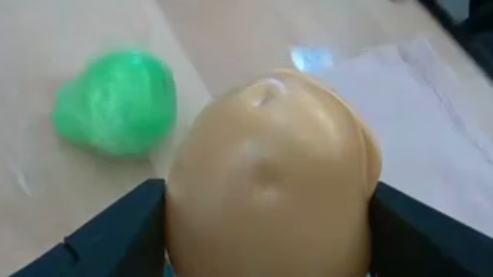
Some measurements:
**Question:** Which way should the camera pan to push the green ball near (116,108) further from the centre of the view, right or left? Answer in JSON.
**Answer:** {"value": "right"}

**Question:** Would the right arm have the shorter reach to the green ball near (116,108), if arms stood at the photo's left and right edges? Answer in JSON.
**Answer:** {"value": "no"}

